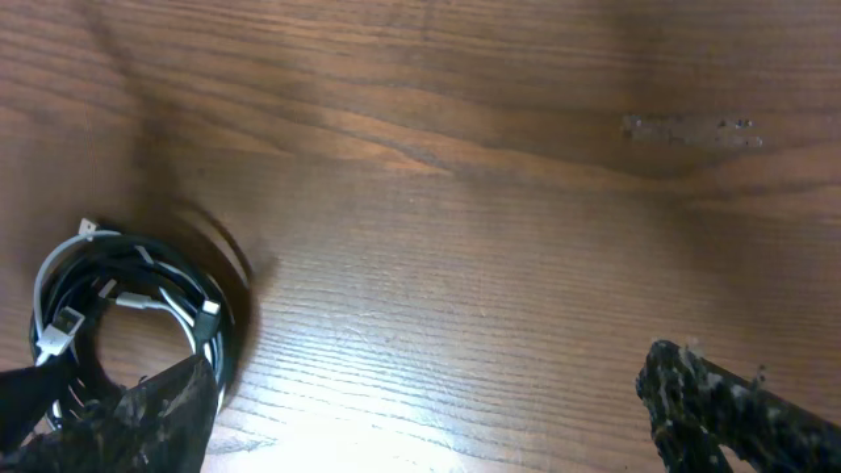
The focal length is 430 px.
Seen from the wrist camera, the bright white connector located at (59,333) is offset from the fingertips by 0.212 metres left.
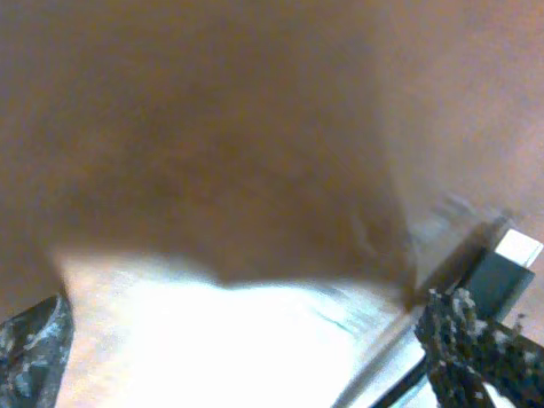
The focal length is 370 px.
Seen from the wrist camera, the bright white connector is offset from the fingertips by 0.076 metres right.
